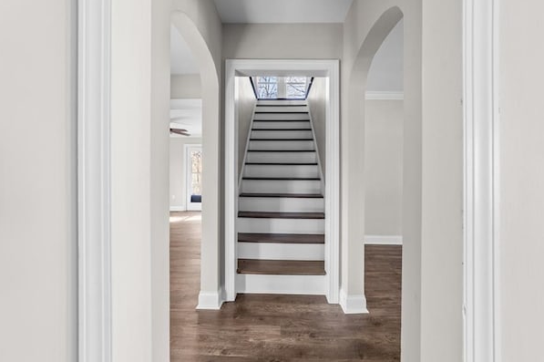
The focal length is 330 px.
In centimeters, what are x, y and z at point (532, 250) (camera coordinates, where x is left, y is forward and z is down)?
(-59, 73, 16)

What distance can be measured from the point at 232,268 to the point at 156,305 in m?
1.63

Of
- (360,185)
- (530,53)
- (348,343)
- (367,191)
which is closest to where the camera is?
(530,53)

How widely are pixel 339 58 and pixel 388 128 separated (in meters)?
2.38

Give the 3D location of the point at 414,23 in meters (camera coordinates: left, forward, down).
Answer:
(-0.57, 1.30, -0.63)

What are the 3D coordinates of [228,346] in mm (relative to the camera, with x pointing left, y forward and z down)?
(273, 2080, 1033)

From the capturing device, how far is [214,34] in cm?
252

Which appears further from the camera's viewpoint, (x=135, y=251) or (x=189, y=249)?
(x=189, y=249)

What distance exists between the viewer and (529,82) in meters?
0.73

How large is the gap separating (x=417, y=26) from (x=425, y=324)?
41.9 inches

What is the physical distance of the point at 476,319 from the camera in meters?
0.74

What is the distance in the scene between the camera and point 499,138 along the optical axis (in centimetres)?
72

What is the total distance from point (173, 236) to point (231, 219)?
3336mm

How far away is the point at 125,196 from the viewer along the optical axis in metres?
0.94

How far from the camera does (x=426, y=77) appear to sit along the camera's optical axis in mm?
942

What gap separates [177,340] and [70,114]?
1783 millimetres

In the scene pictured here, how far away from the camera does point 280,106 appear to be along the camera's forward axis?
6055mm

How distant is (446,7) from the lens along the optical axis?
832mm

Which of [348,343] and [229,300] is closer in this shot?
[348,343]

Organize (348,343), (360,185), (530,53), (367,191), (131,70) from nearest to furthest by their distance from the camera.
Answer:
1. (530,53)
2. (131,70)
3. (348,343)
4. (360,185)
5. (367,191)

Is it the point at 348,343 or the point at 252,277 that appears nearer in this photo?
the point at 348,343

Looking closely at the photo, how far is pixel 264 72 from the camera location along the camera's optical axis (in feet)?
9.42

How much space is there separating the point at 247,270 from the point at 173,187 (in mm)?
7663
